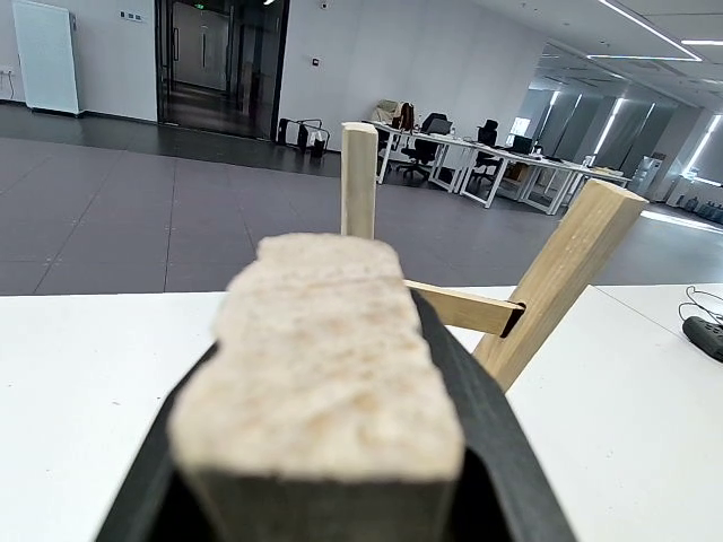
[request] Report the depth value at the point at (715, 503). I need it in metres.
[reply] 0.326m
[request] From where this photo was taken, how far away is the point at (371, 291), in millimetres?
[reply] 71mm
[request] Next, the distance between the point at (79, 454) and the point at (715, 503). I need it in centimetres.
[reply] 56.9cm
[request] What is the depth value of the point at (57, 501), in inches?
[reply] 8.7in
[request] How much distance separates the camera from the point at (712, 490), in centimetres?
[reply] 34.0cm
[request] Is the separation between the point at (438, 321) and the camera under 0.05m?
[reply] no
